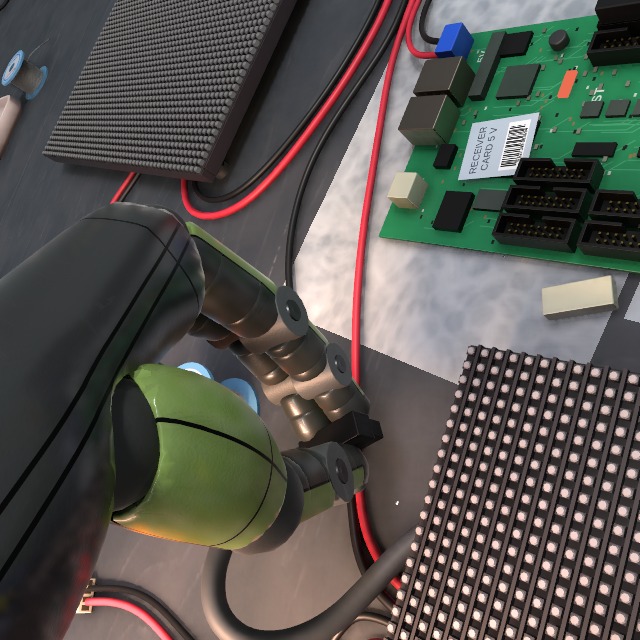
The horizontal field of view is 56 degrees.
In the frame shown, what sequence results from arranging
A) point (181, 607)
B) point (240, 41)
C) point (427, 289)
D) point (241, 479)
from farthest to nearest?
point (240, 41), point (181, 607), point (427, 289), point (241, 479)

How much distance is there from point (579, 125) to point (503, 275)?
6.0 cm

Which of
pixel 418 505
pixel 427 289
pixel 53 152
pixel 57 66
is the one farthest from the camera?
pixel 57 66

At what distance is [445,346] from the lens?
0.226 m

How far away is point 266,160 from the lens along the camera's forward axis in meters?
0.341

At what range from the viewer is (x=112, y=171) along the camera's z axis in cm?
46.8

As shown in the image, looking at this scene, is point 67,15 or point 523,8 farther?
point 67,15

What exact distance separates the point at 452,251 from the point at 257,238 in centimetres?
12.1

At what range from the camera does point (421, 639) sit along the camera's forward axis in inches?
6.76

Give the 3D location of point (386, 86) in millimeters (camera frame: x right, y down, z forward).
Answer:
(32, -113, 292)

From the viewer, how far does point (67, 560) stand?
0.077 m

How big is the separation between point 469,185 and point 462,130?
2.8cm

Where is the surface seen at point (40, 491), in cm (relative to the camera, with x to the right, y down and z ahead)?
(-3.5, 2.1, 7.5)

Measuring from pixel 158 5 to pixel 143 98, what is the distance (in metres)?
0.095

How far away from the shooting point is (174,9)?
0.439m

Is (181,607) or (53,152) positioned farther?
(53,152)

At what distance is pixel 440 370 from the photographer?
224 millimetres

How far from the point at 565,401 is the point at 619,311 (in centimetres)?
4.3

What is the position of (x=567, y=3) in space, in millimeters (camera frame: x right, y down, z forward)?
(100, -128, 244)

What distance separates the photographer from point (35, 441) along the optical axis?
77 mm

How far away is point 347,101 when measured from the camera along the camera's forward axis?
30.7cm

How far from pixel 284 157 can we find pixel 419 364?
5.95 inches

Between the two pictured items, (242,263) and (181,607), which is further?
(181,607)
